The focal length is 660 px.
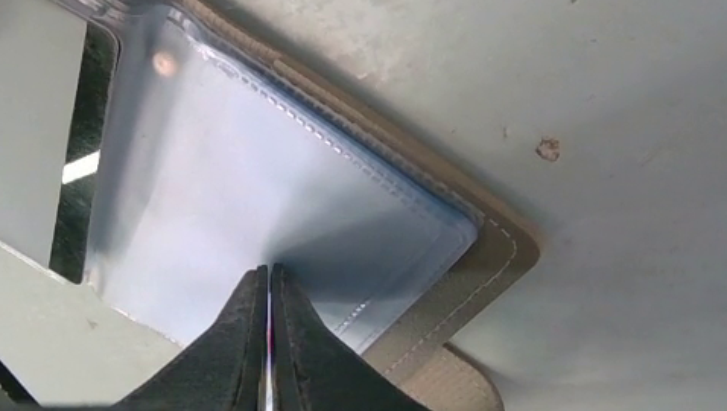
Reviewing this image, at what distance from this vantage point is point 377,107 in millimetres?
119

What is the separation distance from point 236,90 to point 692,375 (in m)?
0.099

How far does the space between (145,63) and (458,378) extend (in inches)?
3.72

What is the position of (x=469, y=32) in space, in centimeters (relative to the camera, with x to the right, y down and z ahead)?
(1.6, -2.7, 10.5)

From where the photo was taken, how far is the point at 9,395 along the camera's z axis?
27.7 centimetres

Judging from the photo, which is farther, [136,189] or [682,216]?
[136,189]

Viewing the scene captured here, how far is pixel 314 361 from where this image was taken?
9.2 cm

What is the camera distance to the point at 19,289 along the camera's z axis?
217 millimetres

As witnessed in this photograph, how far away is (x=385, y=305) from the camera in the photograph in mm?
139

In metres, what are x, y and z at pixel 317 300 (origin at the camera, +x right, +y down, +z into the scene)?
(-0.011, 0.021, 0.145)

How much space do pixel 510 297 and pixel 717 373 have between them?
0.122ft

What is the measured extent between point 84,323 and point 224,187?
109 millimetres

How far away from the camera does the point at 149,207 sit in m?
0.146

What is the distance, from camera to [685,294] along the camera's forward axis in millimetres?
118

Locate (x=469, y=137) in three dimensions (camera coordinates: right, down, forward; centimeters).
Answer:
(1.8, -1.2, 11.6)

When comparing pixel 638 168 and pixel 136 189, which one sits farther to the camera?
pixel 136 189

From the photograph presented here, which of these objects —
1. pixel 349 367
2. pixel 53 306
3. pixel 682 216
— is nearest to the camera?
pixel 349 367

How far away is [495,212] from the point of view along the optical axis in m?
0.122

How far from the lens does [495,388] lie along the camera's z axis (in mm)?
150

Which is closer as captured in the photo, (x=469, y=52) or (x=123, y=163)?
(x=469, y=52)

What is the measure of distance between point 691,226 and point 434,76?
0.154 ft

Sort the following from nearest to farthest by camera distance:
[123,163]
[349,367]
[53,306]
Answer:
1. [349,367]
2. [123,163]
3. [53,306]

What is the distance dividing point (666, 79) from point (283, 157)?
64 mm
